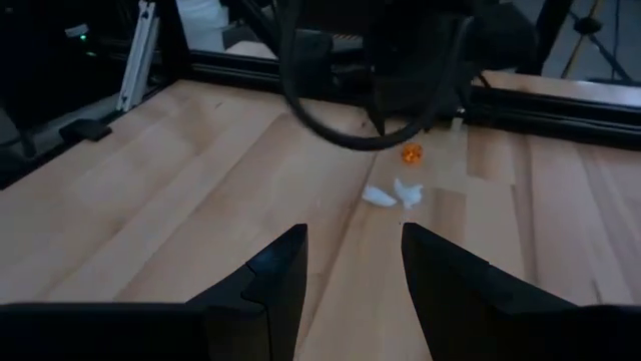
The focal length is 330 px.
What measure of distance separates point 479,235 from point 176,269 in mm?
243

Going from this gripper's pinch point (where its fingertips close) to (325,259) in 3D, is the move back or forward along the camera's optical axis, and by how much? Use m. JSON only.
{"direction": "forward", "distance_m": 0.143}

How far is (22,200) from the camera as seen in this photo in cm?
30.3

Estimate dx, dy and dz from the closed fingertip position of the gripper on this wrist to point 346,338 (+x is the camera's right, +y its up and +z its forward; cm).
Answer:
(0.4, -8.1, 9.7)

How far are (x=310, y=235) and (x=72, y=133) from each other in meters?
0.32

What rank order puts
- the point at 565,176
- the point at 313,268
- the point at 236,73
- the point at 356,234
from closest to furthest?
the point at 313,268, the point at 356,234, the point at 565,176, the point at 236,73

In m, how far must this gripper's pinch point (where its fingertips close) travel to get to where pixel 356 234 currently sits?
0.16

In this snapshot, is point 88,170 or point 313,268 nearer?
point 313,268

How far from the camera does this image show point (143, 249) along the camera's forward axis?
0.852 feet

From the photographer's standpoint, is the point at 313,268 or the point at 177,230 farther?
the point at 177,230

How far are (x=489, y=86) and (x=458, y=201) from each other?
0.21 m

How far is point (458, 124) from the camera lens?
38.4 cm

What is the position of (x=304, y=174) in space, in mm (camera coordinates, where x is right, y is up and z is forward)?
(-19, 7, 328)

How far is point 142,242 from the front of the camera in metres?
0.27

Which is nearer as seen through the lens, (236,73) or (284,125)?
(284,125)

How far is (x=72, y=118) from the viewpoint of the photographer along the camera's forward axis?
0.41 m

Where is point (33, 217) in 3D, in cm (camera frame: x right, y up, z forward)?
(-25.9, -3.1, 28.6)

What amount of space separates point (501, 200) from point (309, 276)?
19.2 centimetres

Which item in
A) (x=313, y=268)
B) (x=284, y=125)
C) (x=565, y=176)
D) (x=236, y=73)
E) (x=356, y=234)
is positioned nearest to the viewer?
(x=313, y=268)

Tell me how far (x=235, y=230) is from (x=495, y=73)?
1.522ft

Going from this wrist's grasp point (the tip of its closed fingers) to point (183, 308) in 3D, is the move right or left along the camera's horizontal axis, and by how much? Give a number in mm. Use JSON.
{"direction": "left", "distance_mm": 26}

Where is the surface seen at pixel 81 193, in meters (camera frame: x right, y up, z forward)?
(-0.234, -0.011, 0.310)

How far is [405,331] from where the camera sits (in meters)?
0.21

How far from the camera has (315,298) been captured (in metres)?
0.23

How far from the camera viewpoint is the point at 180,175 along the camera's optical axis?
1.078ft

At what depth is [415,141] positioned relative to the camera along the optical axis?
370 millimetres
